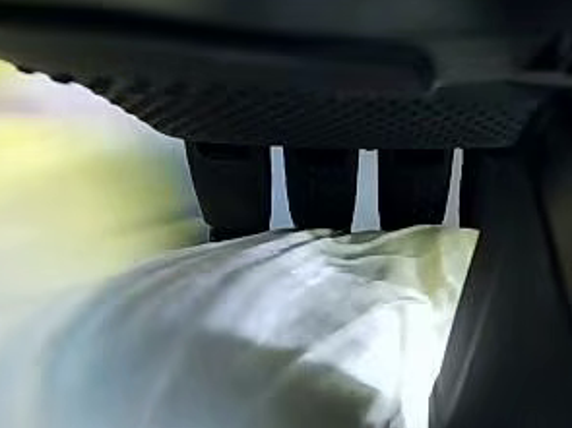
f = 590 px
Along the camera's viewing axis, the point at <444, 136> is 0.077m out.
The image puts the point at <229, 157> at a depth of 0.125m.
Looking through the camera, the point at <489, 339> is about 0.059m away.
